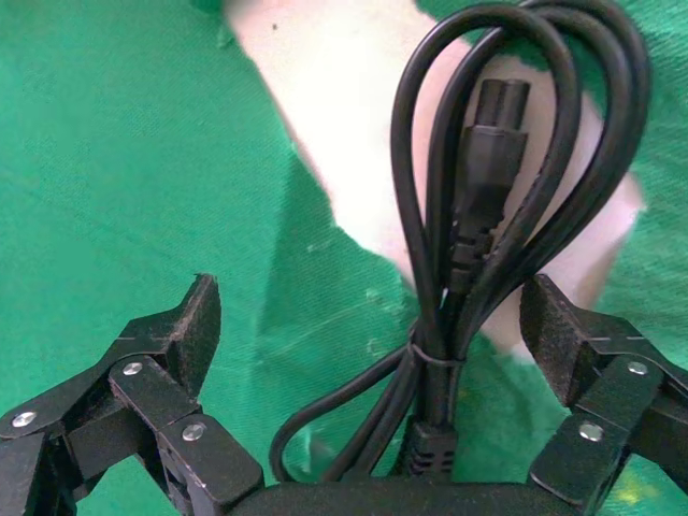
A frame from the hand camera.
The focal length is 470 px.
depth reading for pixel (305, 206) - 19 cm
depth reading for pixel (268, 206) - 19 cm
true distance pixel (234, 128) to pixel (323, 343) - 10 cm
